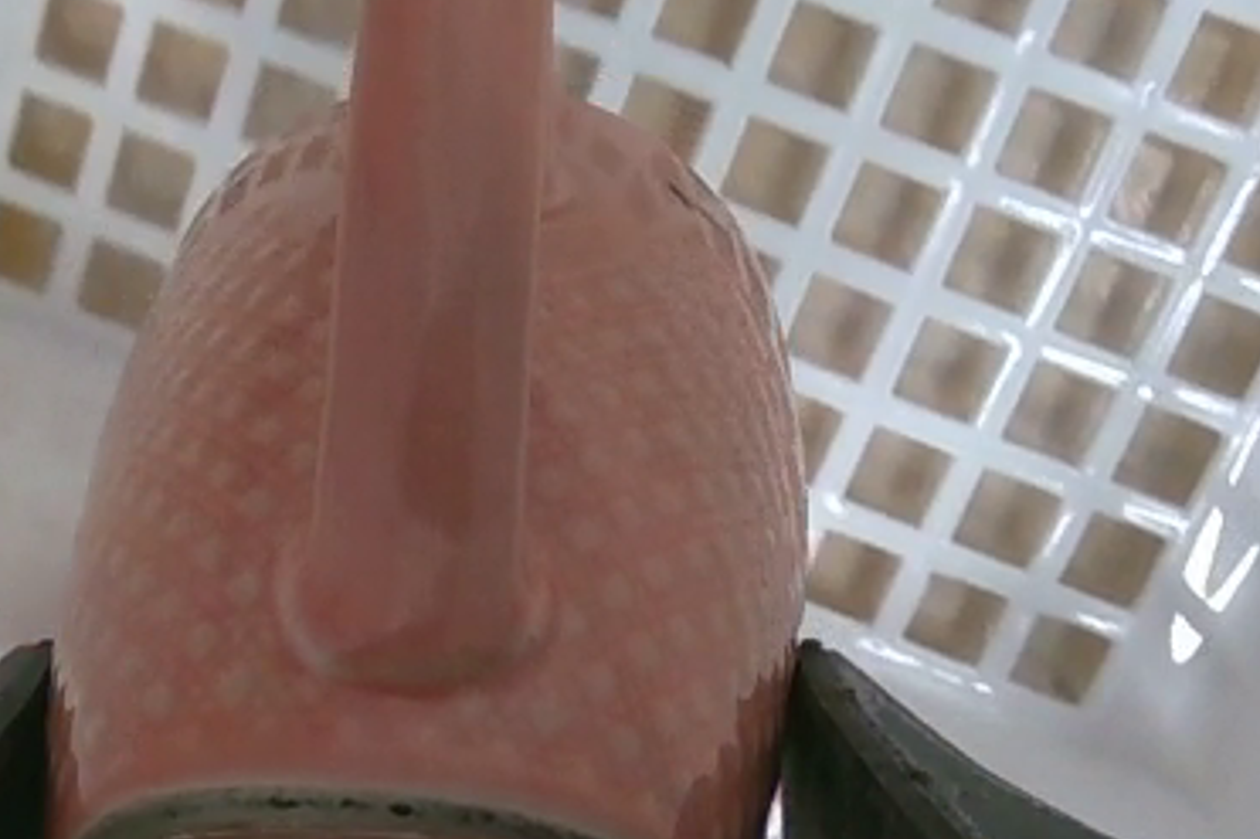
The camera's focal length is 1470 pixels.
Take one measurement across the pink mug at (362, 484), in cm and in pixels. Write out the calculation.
Physical size ≈ 6.1 cm
Endpoints: (107, 436), (798, 567)
Apparent size = sqrt((798 - 107)^2 + (567 - 436)^2) = 703 px
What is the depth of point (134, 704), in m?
0.107
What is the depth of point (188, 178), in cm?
25.8
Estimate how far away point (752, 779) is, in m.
0.118
